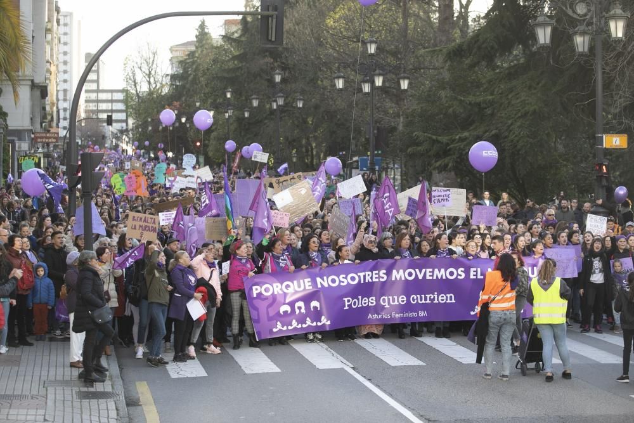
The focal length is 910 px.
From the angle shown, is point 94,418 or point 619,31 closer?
point 94,418

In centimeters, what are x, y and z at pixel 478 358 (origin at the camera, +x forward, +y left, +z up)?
(1167, -207, -189)

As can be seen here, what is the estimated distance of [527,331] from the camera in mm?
11805

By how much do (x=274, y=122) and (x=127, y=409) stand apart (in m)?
48.4

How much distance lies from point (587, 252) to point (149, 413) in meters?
9.09

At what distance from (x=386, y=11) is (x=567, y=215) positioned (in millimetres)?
24248

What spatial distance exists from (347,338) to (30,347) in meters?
4.79

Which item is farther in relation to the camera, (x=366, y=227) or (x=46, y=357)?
(x=366, y=227)

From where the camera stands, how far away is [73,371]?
452 inches

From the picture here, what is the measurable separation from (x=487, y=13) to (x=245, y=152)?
23.0 m

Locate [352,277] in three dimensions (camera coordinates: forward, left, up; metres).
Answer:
(14.36, -0.57, -1.04)

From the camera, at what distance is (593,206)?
64.7 ft

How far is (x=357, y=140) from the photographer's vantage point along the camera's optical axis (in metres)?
51.0

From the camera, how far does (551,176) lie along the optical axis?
108ft

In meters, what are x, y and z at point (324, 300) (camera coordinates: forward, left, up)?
(14.16, -0.11, -1.38)

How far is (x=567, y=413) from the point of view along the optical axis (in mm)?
9570

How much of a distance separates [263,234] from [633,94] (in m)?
14.0

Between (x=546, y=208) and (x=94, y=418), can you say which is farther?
(x=546, y=208)

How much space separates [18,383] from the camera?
10.7 metres

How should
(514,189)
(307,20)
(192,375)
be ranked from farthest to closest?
(307,20)
(514,189)
(192,375)

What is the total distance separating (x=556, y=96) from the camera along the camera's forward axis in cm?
2786

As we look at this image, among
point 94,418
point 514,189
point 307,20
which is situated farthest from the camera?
point 307,20

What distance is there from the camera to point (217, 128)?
7169cm
